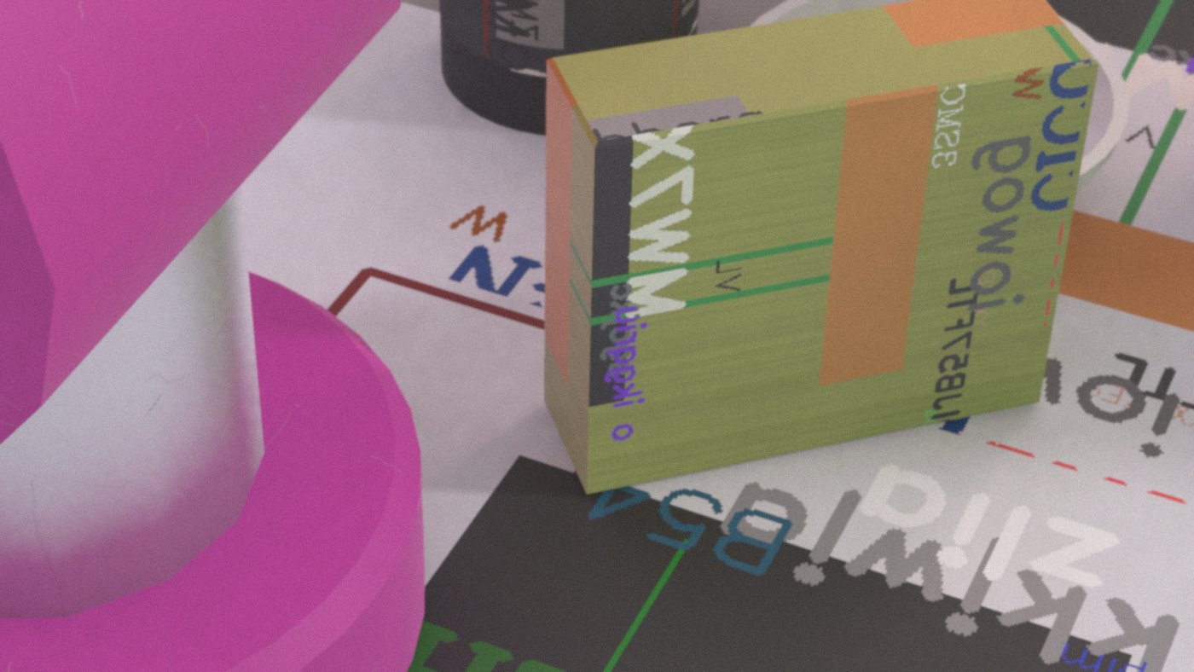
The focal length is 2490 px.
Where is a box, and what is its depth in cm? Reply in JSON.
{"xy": [806, 231], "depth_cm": 41.8}
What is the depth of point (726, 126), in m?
0.40
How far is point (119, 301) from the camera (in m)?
0.32
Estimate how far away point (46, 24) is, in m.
0.29
